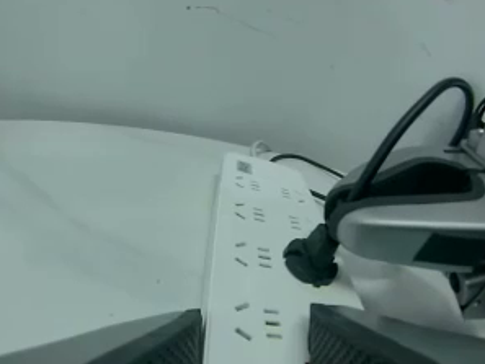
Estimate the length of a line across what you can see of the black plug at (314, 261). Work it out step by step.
Physical size ≈ 3.2 cm
Endpoints: (301, 238), (328, 283)
Size in pixels = √((328 - 301)² + (283 - 238)²) = 52 px
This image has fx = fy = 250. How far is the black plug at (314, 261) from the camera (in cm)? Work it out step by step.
Distance from the camera = focal length · physical size / size in pixels = 250 · 3.2 / 52 = 15.4 cm
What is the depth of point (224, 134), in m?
0.401
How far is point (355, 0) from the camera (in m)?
0.363
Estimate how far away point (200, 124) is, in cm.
37.6
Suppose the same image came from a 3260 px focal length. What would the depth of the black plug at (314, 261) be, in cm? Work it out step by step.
Distance from the camera = focal length · physical size / size in pixels = 3260 · 3.2 / 52 = 200.6 cm
